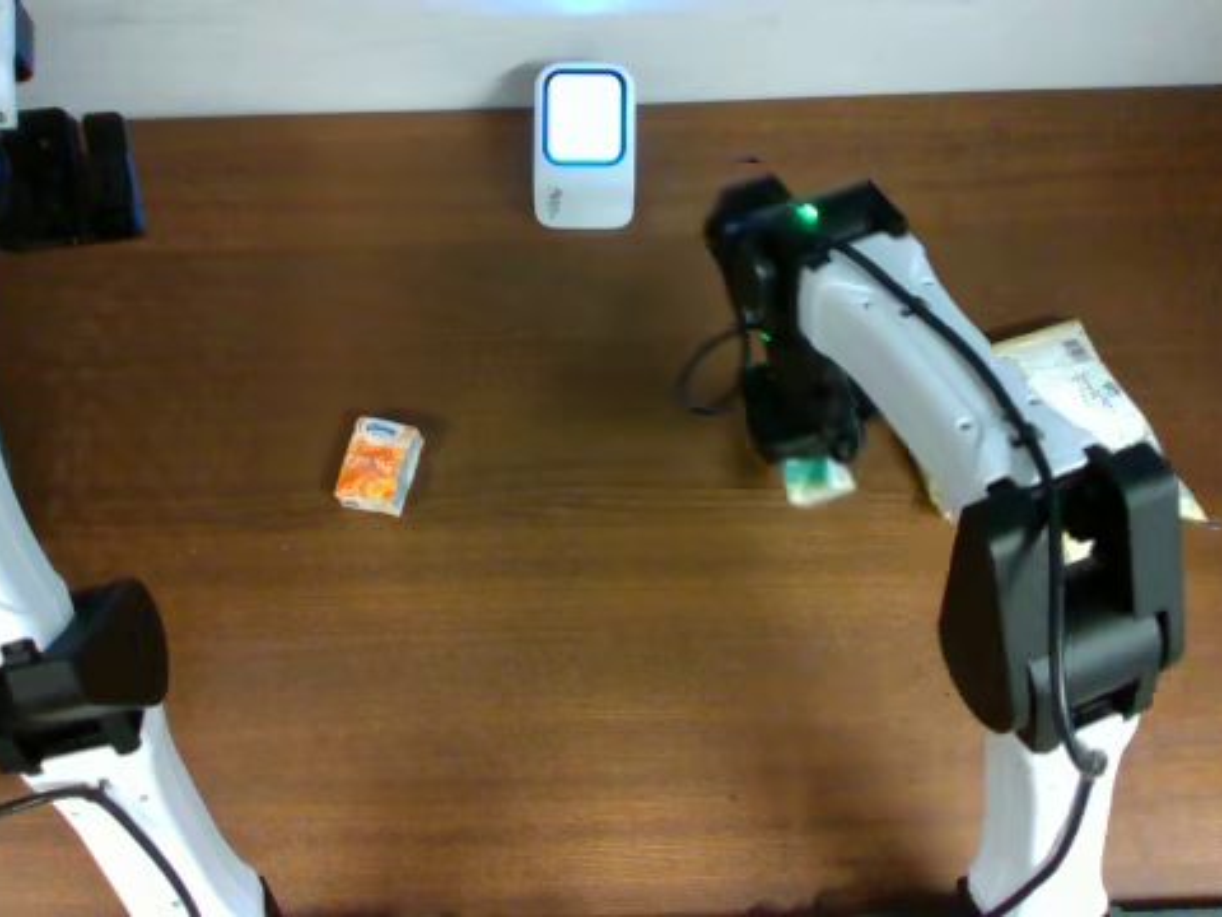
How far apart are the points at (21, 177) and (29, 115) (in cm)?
3.5
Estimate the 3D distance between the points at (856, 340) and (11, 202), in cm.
42.7
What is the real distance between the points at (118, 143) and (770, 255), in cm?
35.4
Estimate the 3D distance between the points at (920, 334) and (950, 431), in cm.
5.9
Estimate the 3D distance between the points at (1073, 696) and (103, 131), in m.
0.556
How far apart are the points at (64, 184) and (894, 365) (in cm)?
42.6
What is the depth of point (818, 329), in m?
0.636
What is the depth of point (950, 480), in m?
0.549
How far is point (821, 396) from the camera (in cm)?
74.7
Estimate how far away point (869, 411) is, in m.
0.782
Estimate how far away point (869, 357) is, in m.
0.600
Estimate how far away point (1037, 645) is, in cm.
50.7
